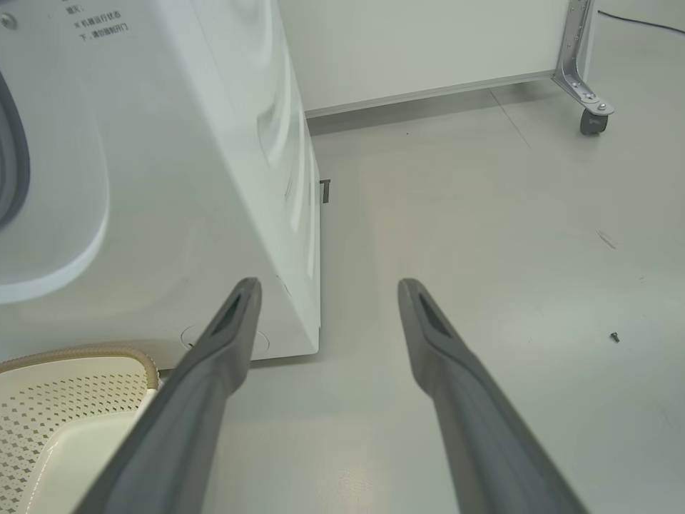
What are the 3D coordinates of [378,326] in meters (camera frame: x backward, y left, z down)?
(-0.469, -0.046, 0.092)

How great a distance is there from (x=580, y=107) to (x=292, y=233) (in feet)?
2.344

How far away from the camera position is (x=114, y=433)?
0.408m

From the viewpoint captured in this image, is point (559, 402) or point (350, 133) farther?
point (350, 133)

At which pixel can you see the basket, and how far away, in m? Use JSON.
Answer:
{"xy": [22, 429], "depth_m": 0.380}

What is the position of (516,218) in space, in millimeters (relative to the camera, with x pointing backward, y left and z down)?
(-568, -269, -61)

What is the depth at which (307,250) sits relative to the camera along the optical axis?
447 millimetres

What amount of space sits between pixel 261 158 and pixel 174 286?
0.454ft

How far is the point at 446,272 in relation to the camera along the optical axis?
0.514 metres

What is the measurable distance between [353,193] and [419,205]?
0.126m

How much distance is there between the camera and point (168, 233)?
10.11 inches

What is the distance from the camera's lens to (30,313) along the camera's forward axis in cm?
32.0

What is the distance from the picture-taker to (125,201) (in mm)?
230

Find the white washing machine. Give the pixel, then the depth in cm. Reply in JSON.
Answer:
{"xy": [179, 142], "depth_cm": 20.3}

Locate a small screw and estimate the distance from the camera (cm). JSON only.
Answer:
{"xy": [614, 336], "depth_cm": 41.9}

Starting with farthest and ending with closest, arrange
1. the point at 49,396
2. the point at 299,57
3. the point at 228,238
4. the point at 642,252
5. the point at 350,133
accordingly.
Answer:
the point at 350,133, the point at 299,57, the point at 642,252, the point at 49,396, the point at 228,238

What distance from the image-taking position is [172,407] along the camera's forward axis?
5.9 cm

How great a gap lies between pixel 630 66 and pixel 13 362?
1.254 metres

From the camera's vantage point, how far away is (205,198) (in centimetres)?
23.6

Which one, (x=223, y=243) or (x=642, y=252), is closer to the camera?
(x=223, y=243)
